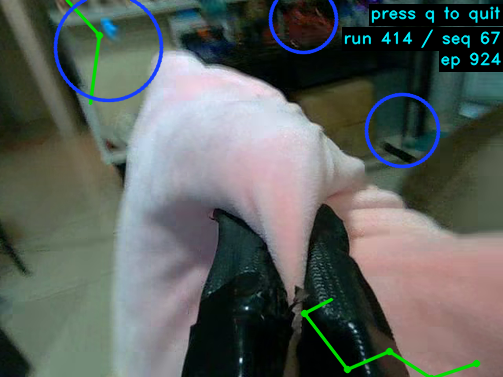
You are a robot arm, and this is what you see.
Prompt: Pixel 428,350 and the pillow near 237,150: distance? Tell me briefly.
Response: I'd say 69 mm.

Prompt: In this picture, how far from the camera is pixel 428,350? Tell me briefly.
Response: Around 80 mm.

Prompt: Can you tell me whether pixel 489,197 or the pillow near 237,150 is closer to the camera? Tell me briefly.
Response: The pillow near 237,150 is the nearer one.

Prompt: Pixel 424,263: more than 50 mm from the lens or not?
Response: yep

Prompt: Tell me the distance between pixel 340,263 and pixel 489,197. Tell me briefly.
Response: I'd say 497 mm.

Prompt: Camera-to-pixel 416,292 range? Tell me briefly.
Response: 86 mm or so.

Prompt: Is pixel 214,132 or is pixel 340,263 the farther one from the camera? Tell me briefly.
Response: My answer is pixel 214,132.

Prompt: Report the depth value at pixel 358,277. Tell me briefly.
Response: About 63 mm.

